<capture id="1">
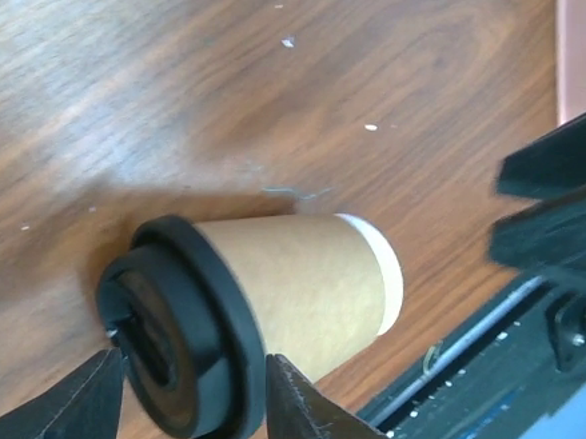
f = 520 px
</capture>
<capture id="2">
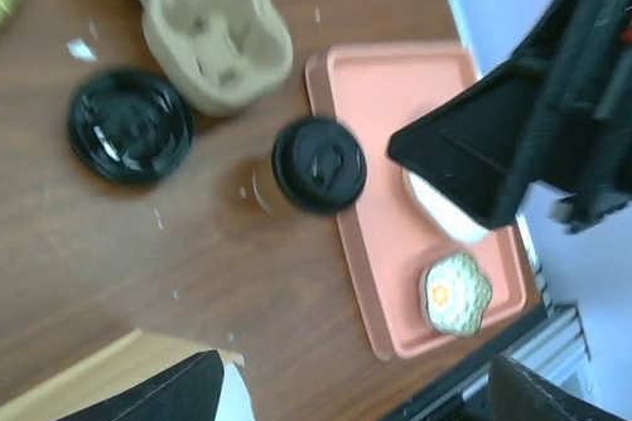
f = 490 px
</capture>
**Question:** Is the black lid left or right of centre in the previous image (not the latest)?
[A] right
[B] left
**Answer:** [B]

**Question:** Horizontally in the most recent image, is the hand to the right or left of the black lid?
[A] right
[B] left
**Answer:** [A]

